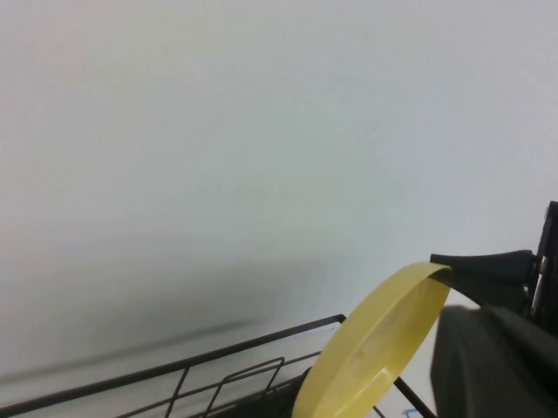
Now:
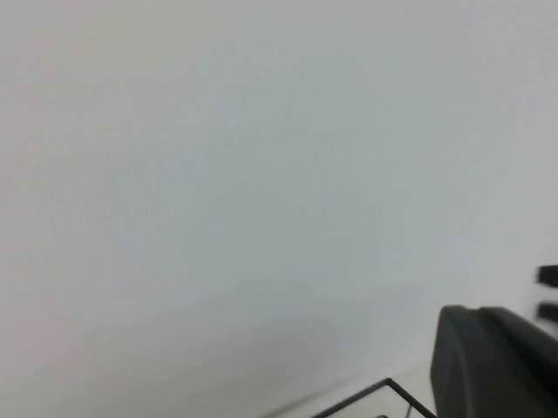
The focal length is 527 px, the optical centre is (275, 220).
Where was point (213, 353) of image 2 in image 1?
[182, 252]
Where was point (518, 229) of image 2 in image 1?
[508, 208]
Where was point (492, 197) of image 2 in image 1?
[499, 166]
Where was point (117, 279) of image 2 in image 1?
[100, 132]
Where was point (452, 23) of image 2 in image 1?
out of view
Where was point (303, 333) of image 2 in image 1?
[279, 258]
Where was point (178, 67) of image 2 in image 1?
out of view
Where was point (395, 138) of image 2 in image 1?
[437, 67]
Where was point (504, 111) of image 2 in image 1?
[543, 75]
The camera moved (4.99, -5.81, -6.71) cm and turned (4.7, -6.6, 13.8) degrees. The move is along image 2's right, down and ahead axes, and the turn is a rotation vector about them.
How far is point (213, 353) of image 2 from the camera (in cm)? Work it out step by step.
Match in image 1: (182, 252)
Lens distortion: small
Without the rotation = (182, 252) rotated by (-4.7, 6.6, -13.8) degrees = (258, 309)
Disparity in x = 258 - 213 = 45 px
Pixels from centre = 258 - 275 = -17 px
Depth = (focal length × move right - pixels from centre × move ahead) / disparity = (527 × 4.99 - (-17) × (-6.71)) / 45 = (2629.73 - 114.07) / 45 = 2515.66 / 45 = 55.9 cm
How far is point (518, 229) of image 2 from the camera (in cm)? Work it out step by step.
Match in image 1: (508, 208)
Lens distortion: small
Without the rotation = (508, 208) rotated by (-4.7, 6.6, -13.8) degrees = (578, 185)
Disparity in x = 578 - 518 = 60 px
Pixels from centre = 578 - 275 = 303 px
Depth = (focal length × move right - pixels from centre × move ahead) / disparity = (527 × 4.99 - 303 × (-6.71)) / 60 = (2629.73 - (-2033.13)) / 60 = 4662.86 / 60 = 77.7 cm
